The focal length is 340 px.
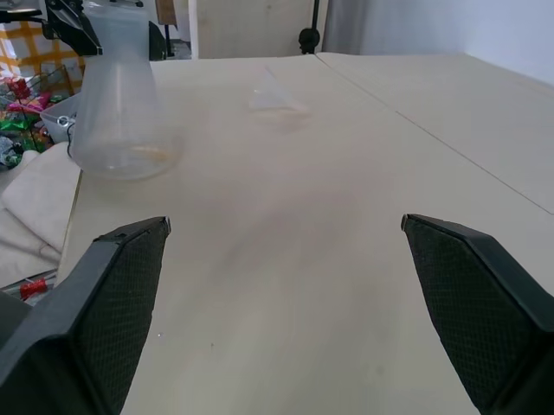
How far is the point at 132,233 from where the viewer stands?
0.259 ft

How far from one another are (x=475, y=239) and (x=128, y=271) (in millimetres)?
75

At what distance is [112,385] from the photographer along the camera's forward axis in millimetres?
66

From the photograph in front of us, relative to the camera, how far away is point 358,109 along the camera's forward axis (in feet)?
1.574

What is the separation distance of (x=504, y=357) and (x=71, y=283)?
8.0 centimetres

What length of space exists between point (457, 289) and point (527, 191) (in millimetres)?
318

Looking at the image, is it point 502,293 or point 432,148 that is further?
point 432,148

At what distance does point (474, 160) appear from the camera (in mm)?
368

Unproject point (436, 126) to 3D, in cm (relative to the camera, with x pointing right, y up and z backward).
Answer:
(21.2, 10.4, -43.9)

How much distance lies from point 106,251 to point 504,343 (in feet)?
0.258

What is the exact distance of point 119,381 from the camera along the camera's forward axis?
0.068 metres

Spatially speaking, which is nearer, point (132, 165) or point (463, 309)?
point (463, 309)

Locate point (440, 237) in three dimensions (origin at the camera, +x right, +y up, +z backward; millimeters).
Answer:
(41, -7, -83)

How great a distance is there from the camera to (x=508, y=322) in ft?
0.199

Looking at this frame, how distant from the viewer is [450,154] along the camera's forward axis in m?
0.380

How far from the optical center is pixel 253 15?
868mm

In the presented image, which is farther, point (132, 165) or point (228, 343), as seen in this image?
point (132, 165)
